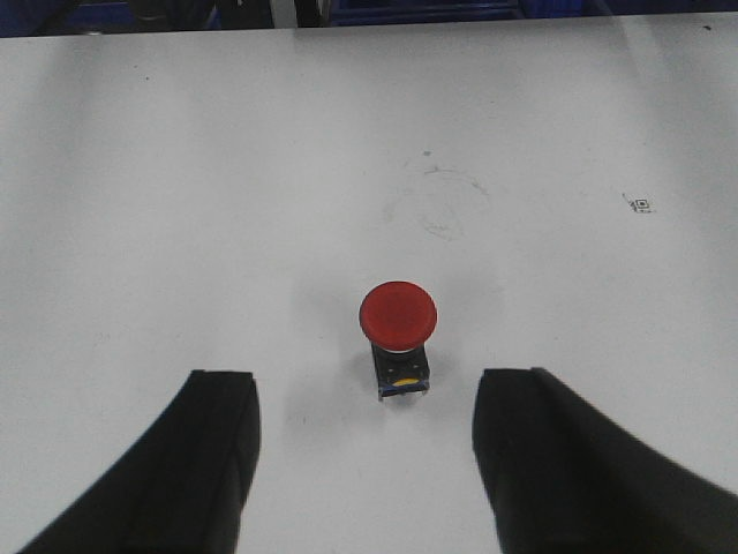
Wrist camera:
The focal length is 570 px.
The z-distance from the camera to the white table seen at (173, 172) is 0.44 m.
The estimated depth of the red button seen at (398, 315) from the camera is 0.28 m.
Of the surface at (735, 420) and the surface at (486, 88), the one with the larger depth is the surface at (486, 88).
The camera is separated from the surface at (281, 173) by 0.43 m.
